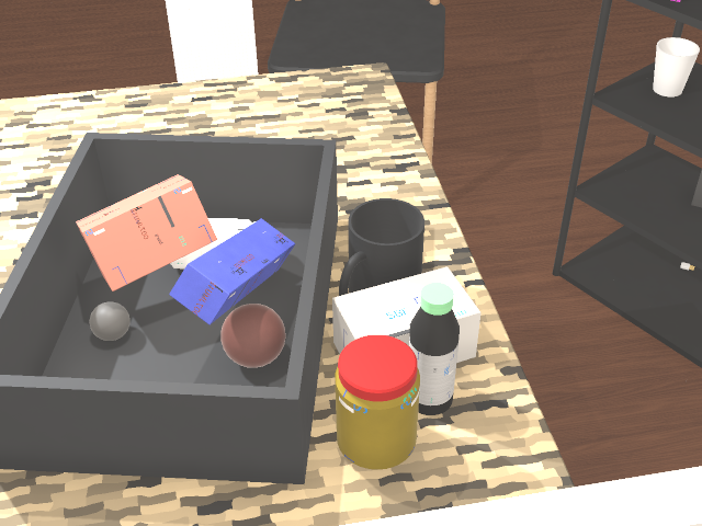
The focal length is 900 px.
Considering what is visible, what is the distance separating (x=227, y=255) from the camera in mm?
885

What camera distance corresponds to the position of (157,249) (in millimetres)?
945

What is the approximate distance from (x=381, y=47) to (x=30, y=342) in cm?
156.9

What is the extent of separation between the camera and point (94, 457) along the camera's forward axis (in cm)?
82.8

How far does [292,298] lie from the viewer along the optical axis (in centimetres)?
102.2

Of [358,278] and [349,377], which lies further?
[358,278]

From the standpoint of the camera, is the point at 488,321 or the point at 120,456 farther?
the point at 488,321

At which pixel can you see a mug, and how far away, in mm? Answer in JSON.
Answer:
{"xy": [383, 258], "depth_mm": 936}

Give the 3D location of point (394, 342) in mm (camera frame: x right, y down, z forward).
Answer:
(39, 72, 816)

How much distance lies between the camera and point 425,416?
893mm

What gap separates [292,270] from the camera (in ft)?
3.475

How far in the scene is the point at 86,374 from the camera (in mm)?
937

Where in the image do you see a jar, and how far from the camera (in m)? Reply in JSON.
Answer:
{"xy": [376, 401], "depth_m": 0.783}

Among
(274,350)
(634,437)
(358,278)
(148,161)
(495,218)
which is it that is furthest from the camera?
(495,218)

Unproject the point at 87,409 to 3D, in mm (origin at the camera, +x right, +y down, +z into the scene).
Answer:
(-230, 128, 783)

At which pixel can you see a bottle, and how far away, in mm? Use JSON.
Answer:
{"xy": [436, 347], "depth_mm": 832}

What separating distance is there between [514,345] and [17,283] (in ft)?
4.752

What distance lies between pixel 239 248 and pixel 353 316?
13.5 centimetres

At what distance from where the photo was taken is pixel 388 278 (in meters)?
0.955

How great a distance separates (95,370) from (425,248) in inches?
16.14

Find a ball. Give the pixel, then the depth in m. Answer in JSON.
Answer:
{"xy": [110, 321], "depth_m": 0.946}
